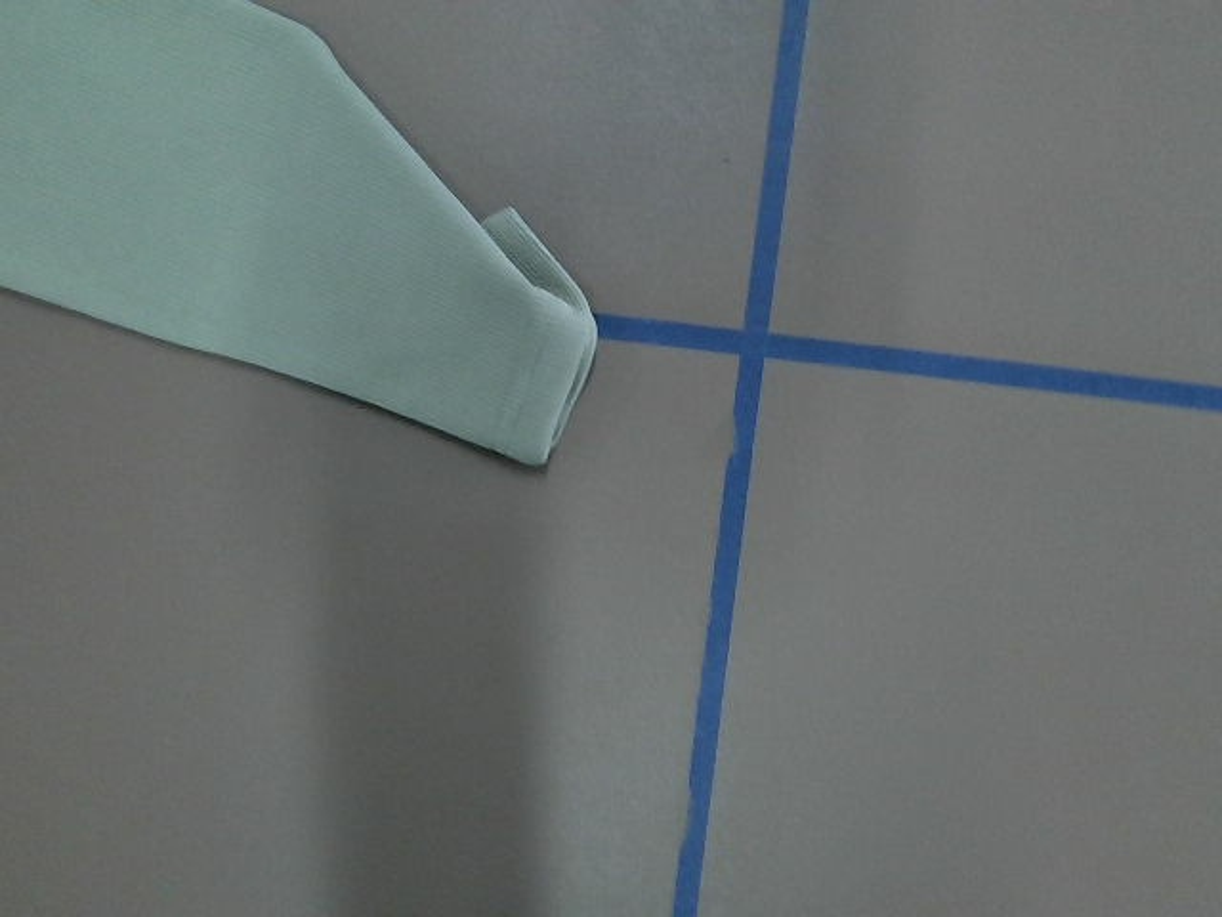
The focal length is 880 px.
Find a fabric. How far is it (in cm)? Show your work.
Location: (210, 191)
Edges: (236, 358), (335, 63)
Size in pixels = √((335 − 236)² + (358 − 63)²) = 311 px
Physical size ≈ 12.6 cm
Distance from the camera = focal length × physical size ÷ size in pixels = 880 × 12.6 ÷ 311 = 35.7 cm
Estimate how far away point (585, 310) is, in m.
0.351
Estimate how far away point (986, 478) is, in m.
0.364
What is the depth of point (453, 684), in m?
0.371
